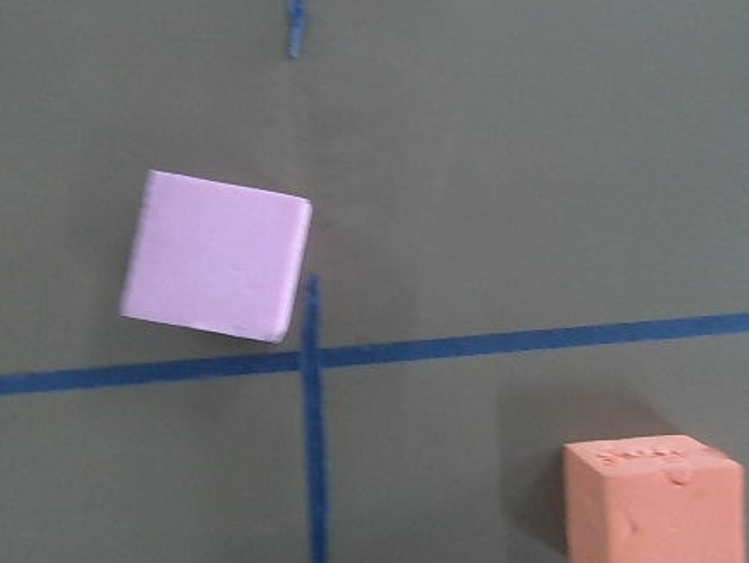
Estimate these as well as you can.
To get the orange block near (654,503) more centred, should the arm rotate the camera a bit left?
No.
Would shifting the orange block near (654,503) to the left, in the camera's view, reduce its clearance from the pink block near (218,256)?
Yes.
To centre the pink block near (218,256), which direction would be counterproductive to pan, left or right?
Right.
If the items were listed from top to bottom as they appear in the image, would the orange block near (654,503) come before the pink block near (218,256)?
No.
